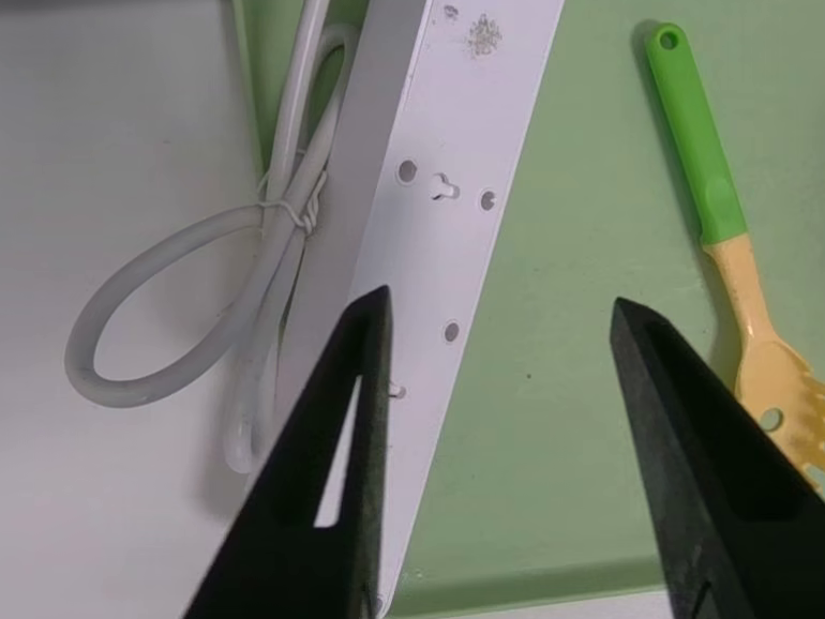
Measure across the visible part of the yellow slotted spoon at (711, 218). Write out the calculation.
Actual size ~ 16.1 cm
Edge pixels: (651, 71), (814, 466)
Size in pixels = sqrt((814 - 651)**2 + (466 - 71)**2) = 427 px
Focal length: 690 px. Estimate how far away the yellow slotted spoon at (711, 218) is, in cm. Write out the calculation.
Distance = focal length * actual size / size in pixels = 690 * 16.1 / 427 = 26.0 cm
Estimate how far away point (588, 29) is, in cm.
24.0
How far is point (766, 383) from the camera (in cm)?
25.5
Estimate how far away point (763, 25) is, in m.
0.245
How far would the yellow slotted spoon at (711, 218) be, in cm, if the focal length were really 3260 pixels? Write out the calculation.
Distance = focal length * actual size / size in pixels = 3260 * 16.1 / 427 = 122.9 cm
